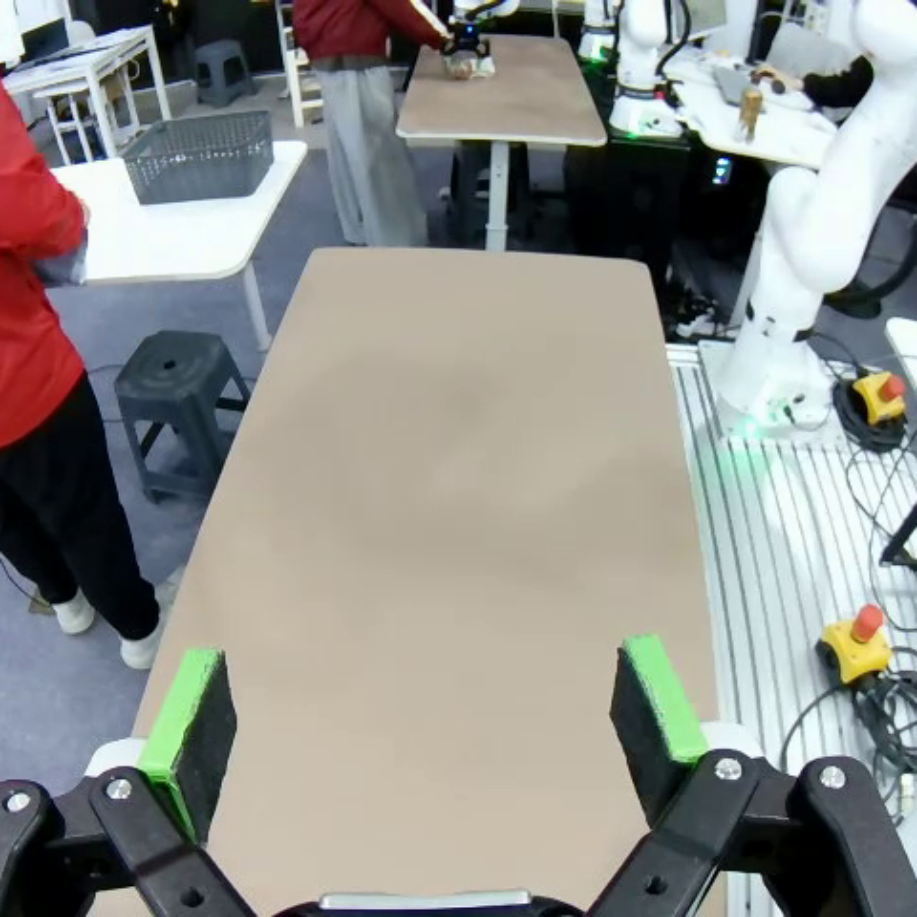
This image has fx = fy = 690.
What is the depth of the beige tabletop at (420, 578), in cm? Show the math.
Real size ≈ 59.4 cm
Edge pixels: (186, 584), (704, 571)
Size in pixels = √((704 - 186)² + (584 - 571)²) = 518 px
Depth = focal length × real size / size in pixels = 690 × 59.4 / 518 = 79.1 cm
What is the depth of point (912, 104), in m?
0.598
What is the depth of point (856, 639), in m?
0.749
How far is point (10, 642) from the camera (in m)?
1.654
